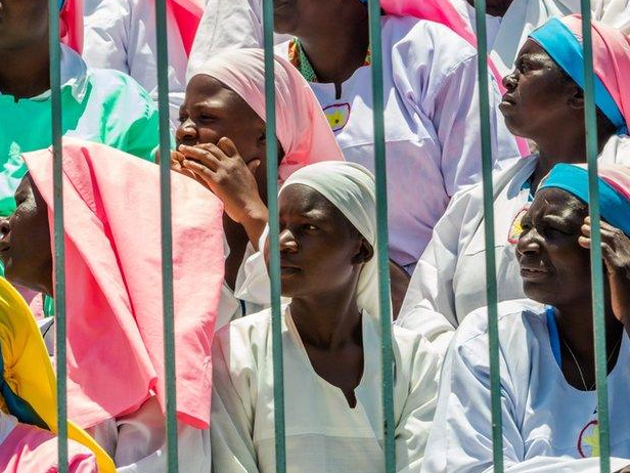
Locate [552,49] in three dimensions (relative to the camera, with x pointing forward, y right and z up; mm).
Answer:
(7035, 792, 622)

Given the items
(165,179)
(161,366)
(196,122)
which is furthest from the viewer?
(196,122)

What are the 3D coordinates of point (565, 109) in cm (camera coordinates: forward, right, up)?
(697, 83, 42)

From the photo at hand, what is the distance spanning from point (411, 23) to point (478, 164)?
2.54ft

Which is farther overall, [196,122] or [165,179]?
[196,122]

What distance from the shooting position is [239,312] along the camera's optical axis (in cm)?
663

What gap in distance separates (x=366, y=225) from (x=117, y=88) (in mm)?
1857

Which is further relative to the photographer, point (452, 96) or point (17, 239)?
point (452, 96)

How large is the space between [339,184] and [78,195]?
0.81m

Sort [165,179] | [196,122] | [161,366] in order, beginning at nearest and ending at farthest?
[165,179] < [161,366] < [196,122]

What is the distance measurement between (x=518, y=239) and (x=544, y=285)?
0.48 metres

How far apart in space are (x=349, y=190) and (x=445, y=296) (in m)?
0.65

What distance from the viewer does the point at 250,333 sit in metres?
6.15

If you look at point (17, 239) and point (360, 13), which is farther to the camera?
point (360, 13)

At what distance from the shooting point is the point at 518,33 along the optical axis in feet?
29.6

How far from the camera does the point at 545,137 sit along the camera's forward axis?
274 inches

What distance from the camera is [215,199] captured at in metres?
6.59

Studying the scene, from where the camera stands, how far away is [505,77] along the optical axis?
23.4 feet

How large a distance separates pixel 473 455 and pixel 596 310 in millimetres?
1579

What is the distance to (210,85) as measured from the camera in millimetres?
7106

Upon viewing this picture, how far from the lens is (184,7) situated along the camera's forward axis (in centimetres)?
903

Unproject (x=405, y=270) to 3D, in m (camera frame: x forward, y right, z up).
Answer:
(7.17, 0.31, -0.12)

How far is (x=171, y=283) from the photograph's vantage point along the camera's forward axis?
4.04m
